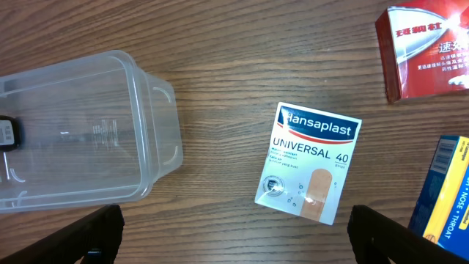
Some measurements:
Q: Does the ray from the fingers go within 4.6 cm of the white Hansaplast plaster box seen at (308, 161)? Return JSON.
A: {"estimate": false}
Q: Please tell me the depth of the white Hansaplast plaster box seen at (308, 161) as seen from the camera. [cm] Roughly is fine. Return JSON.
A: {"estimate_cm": 23}
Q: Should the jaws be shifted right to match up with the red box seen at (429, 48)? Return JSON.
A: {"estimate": true}
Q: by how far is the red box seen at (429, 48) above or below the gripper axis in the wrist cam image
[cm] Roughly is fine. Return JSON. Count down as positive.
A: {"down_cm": -5}
